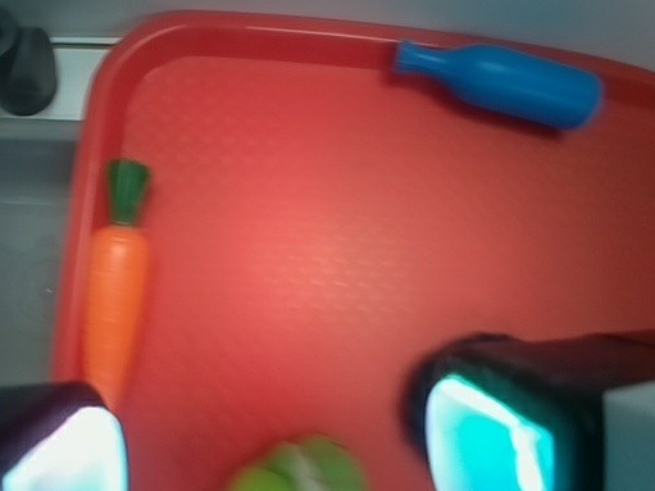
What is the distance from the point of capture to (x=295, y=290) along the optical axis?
0.225m

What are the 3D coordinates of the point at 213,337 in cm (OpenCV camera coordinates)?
(-5.8, 4.7, 21.2)

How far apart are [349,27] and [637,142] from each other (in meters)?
0.197

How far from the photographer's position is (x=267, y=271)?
225 millimetres

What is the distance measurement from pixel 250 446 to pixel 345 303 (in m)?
0.087

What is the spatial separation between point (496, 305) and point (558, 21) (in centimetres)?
16.5

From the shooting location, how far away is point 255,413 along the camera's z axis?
0.207m

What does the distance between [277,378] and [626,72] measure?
280 millimetres

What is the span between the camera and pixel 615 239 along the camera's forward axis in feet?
0.849

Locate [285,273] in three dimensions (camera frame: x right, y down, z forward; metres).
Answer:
(-0.022, 0.015, 0.226)

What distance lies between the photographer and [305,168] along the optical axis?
0.240 meters

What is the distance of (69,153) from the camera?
0.766ft

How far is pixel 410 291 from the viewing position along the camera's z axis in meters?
0.233

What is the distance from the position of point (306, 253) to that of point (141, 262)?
8.6 cm

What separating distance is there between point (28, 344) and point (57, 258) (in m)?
0.050

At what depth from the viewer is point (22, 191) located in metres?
0.225

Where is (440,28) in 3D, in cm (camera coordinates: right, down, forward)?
(6.7, -12.7, 25.3)

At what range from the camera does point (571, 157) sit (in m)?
0.265
